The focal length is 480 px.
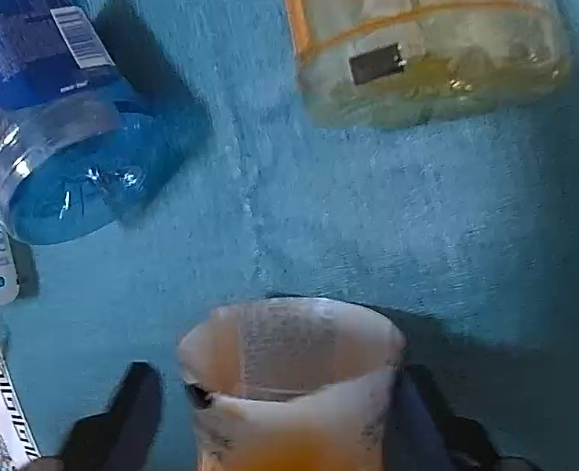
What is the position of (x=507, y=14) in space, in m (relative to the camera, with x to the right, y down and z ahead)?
(0.036, -0.036, 0.068)

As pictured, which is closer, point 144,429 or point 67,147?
point 144,429

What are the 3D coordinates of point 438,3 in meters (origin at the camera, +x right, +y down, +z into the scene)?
(0.024, -0.037, 0.067)

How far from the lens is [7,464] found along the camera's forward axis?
310 millimetres

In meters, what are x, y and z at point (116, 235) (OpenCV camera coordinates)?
(-0.072, 0.000, 0.192)

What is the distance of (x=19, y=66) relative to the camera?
12.5 cm

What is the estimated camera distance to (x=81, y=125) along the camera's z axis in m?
0.123

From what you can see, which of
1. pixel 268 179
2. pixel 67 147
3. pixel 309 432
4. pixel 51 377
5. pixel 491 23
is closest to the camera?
pixel 491 23

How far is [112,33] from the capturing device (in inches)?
6.93

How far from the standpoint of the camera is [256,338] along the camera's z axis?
0.435ft

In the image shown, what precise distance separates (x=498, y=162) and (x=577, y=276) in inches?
1.47

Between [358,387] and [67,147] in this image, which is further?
[67,147]

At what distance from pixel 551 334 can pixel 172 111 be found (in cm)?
14.4

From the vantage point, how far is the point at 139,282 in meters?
0.189

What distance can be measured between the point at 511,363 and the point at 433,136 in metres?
0.068

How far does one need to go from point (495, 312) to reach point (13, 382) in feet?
0.947

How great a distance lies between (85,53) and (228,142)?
0.056 meters

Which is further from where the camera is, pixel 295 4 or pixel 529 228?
pixel 529 228

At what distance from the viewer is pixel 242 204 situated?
0.159m

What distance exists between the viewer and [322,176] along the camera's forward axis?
0.471 ft

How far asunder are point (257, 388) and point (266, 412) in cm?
3.0

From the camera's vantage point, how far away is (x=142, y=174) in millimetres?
164

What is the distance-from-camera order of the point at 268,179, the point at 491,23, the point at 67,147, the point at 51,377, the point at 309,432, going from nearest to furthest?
1. the point at 491,23
2. the point at 309,432
3. the point at 67,147
4. the point at 268,179
5. the point at 51,377
